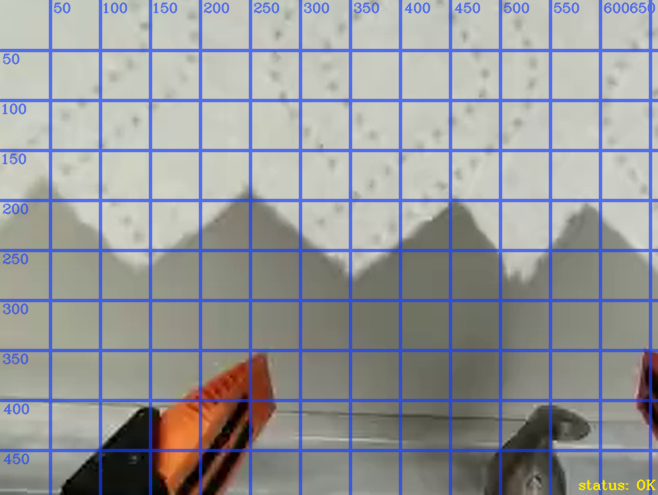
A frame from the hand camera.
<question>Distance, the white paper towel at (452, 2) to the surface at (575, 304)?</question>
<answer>30.0 cm.</answer>
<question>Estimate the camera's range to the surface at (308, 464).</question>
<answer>41.7 cm.</answer>
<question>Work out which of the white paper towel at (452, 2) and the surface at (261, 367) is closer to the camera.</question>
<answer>The white paper towel at (452, 2).</answer>
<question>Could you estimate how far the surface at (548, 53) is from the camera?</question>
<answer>5.2 cm.</answer>
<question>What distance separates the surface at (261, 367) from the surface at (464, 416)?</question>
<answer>26.4 cm.</answer>
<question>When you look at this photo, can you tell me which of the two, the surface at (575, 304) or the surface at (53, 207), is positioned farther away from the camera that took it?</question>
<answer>The surface at (53, 207).</answer>
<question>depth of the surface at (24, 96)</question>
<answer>6.6 cm.</answer>
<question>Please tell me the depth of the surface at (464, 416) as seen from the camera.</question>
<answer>38.8 cm.</answer>
